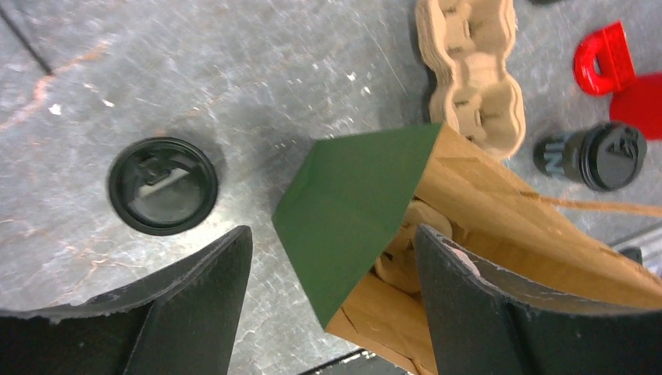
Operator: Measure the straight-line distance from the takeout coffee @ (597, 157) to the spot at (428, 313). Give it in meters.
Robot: 0.398 meters or so.
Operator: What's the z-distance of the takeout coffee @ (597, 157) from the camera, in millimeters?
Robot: Roughly 399 millimeters.
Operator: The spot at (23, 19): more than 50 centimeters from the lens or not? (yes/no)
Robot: No.
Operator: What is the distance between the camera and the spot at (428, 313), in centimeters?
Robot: Somewhere near 12.5 centimeters.
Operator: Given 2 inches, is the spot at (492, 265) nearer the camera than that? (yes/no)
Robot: No.
